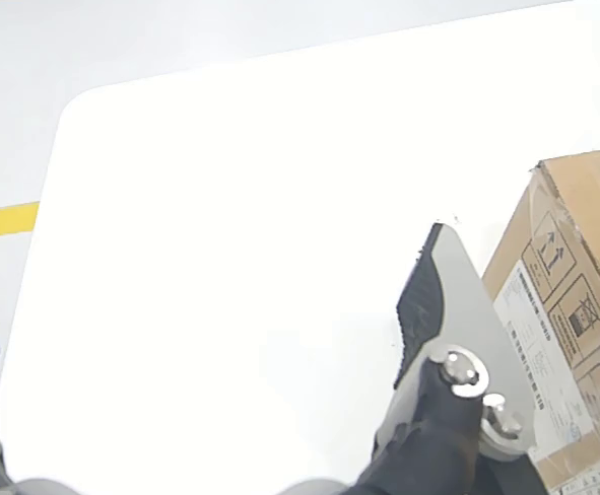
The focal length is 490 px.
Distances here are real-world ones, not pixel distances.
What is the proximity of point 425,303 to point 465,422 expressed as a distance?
32 mm

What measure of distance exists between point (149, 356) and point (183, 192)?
173 mm

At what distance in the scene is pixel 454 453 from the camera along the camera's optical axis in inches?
3.24

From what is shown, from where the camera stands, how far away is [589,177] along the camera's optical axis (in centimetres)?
28.5

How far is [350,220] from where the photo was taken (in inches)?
18.12

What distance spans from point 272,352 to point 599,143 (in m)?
0.364

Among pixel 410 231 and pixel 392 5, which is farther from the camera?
pixel 392 5

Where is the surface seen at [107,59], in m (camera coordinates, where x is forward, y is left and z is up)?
(1.574, 0.669, 0.668)

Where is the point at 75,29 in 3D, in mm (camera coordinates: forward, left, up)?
(1681, 852, 848)

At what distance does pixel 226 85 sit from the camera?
0.569 m

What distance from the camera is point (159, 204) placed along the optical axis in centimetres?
47.9

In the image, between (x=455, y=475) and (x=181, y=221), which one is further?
(x=181, y=221)

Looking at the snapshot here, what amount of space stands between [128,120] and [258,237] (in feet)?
0.778

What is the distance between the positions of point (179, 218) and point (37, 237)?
0.153 metres

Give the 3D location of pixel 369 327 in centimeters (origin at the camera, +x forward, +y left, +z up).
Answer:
(41.2, -5.3, -6.2)

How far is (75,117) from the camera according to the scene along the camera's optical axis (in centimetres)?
55.8

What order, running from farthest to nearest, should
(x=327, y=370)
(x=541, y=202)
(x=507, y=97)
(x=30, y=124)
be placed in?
(x=30, y=124) > (x=507, y=97) > (x=327, y=370) > (x=541, y=202)

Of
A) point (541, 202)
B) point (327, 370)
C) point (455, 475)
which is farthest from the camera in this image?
point (327, 370)

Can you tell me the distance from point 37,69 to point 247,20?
31.18 inches

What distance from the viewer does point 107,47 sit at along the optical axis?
5.278 feet

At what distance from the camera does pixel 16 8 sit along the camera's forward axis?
1.791m

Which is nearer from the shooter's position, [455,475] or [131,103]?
[455,475]

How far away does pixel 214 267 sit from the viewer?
440mm
